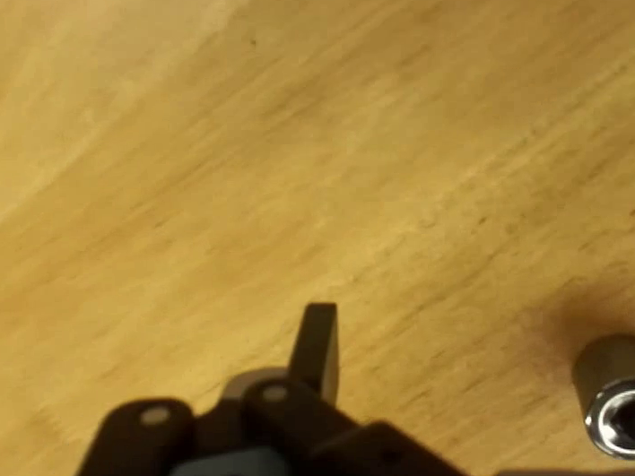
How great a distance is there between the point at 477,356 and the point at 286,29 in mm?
116

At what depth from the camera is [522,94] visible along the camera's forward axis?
0.592 ft

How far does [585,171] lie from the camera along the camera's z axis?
0.598ft

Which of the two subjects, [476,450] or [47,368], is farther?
[47,368]

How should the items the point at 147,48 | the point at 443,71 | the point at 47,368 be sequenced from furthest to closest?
1. the point at 47,368
2. the point at 147,48
3. the point at 443,71

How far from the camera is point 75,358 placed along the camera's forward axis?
246 mm

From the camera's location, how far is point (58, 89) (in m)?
0.217

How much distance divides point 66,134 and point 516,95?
140 mm

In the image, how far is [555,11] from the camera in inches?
6.79

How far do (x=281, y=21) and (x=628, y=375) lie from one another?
0.140 metres

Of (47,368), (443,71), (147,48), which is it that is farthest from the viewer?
(47,368)

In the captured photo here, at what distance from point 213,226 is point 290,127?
4.2cm

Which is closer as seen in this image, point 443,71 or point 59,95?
point 443,71

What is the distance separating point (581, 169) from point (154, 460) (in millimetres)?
140

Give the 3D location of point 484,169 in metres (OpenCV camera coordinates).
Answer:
(0.049, -0.020, 0.189)

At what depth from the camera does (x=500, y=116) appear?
184 mm

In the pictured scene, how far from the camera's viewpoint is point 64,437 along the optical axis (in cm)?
25.9

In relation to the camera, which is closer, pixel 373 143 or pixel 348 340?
pixel 373 143

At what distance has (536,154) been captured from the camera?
18.4 centimetres

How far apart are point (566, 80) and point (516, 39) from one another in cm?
1.8

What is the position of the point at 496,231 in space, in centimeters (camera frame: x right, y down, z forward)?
(5.4, -0.2, 19.4)

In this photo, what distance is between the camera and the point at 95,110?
215mm

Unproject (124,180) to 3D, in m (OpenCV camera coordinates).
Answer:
(-0.061, -0.018, 0.220)
